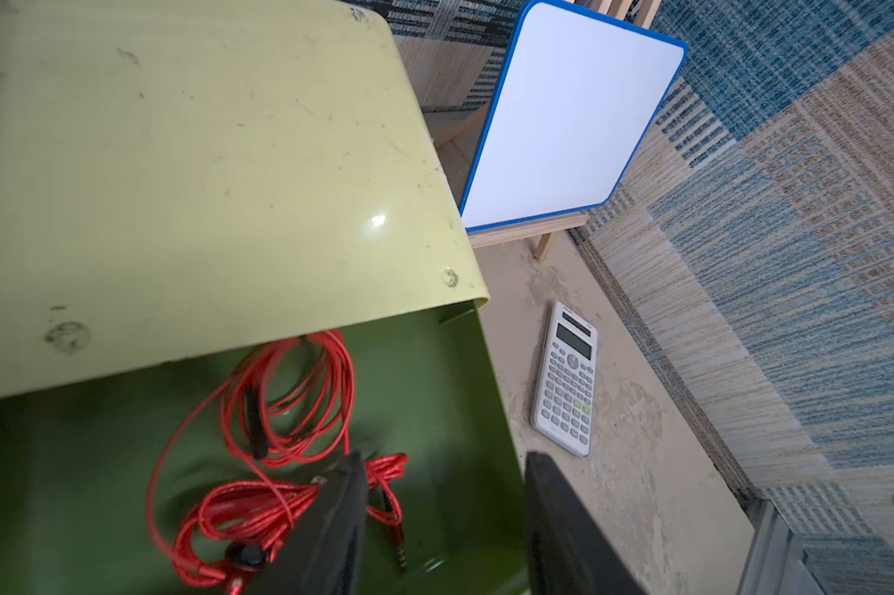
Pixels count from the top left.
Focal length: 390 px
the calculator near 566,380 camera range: 47.5 centimeters.
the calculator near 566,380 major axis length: 16.8 centimeters.
